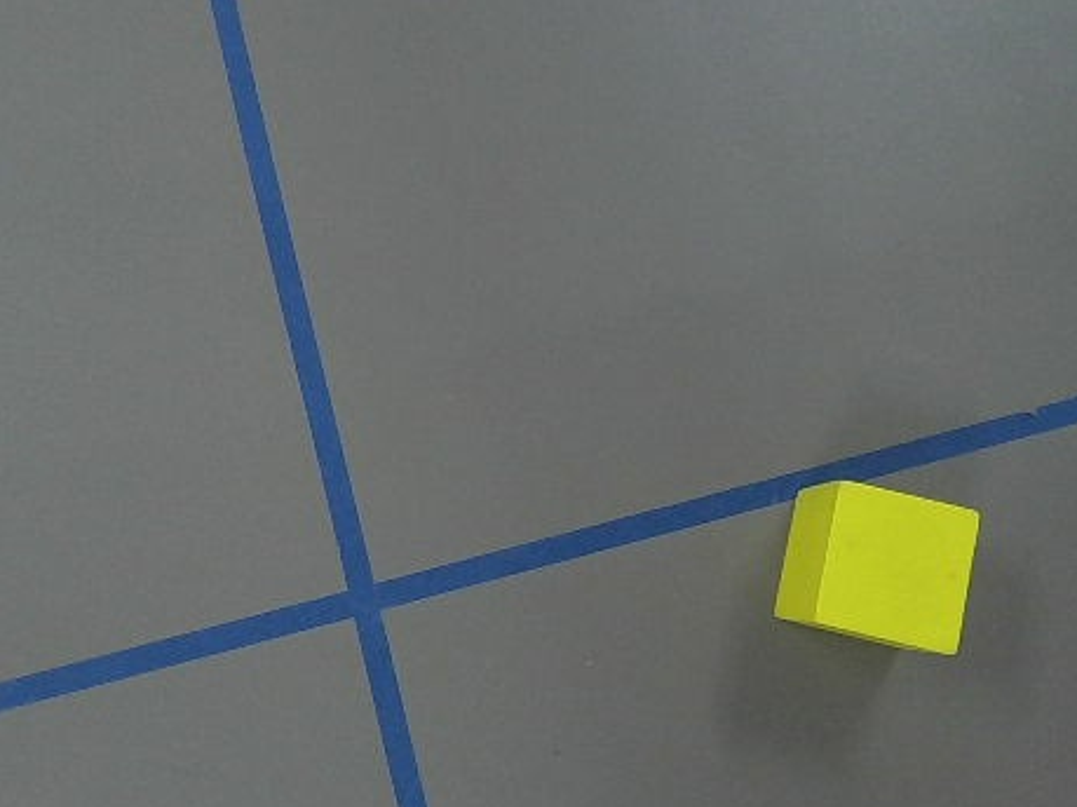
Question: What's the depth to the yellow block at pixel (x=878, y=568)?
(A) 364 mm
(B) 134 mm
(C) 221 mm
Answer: (A)

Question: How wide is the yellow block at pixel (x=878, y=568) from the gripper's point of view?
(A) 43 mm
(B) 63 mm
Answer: (B)

